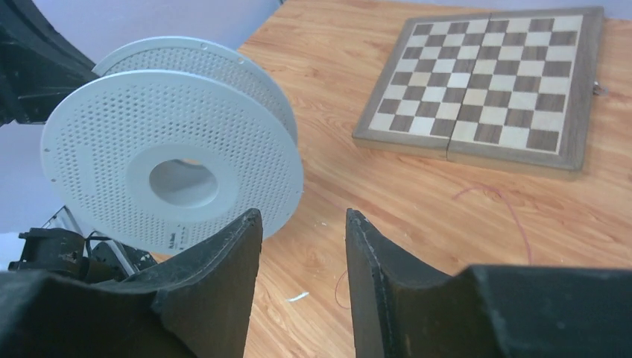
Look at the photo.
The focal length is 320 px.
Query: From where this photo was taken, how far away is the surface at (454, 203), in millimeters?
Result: Approx. 408 mm
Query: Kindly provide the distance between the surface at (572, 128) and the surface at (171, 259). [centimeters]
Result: Approx. 46.2 cm
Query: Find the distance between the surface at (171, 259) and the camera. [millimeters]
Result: Approx. 88 mm
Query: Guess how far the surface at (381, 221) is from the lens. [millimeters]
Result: Approx. 430 mm
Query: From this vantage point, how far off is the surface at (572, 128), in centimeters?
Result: Approx. 37.9 cm
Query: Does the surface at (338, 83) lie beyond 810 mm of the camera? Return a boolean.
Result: False
